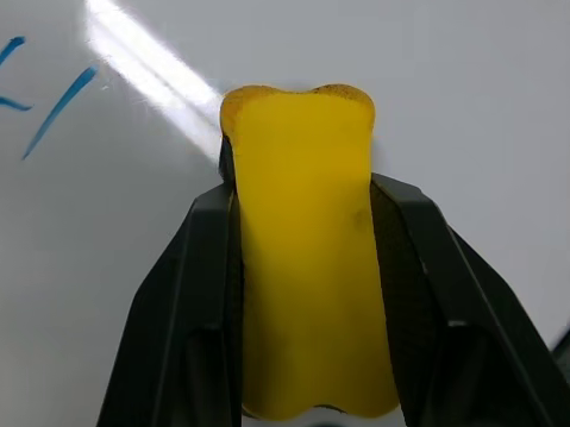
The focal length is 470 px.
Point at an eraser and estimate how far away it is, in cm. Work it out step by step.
Position in the image: (302, 249)
Edge pixels: (297, 91), (320, 405)
Apparent span = sqrt((320 - 297)**2 + (405 - 91)**2) = 315 px
Physical span ~ 6.0 cm
Distance from the camera = focal length * physical span / apparent span = 470 * 6.0 / 315 = 9.0 cm
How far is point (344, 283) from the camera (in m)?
0.088
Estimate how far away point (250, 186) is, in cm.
9.2
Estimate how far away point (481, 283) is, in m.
0.066
